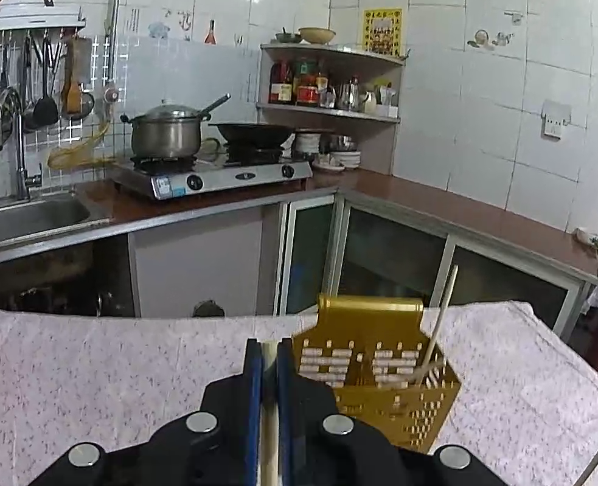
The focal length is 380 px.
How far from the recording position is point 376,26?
1.85 meters

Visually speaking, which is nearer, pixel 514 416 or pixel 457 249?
pixel 514 416

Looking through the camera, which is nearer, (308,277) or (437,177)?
(308,277)

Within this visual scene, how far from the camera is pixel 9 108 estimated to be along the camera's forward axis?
959mm

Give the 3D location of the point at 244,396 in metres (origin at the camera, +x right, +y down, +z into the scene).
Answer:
(-0.013, 0.038, 0.087)

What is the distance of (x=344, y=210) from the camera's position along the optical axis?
1587 mm

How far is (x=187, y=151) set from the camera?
3.924 feet

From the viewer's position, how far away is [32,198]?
1035 mm

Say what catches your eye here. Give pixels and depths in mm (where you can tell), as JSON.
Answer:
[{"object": "corner shelf", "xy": [329, 84], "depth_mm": 1882}, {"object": "pink floral cloth", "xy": [55, 388], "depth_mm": 364}, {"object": "gas stove", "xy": [207, 176], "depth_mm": 1164}, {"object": "yellow slotted utensil holder", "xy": [384, 382]}, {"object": "sink", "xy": [18, 223], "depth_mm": 895}]

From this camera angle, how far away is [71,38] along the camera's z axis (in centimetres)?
102.5

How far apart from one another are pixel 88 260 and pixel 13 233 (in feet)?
0.82

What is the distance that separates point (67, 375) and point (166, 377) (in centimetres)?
13.4

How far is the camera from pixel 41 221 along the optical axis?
96.9 cm

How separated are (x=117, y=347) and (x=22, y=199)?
36.70 inches

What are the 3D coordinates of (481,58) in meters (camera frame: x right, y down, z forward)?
(0.905, -0.904, 1.524)

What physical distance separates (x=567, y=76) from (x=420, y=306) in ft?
5.43

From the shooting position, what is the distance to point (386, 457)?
6.6cm

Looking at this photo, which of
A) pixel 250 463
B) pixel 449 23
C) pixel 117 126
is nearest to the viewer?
pixel 250 463
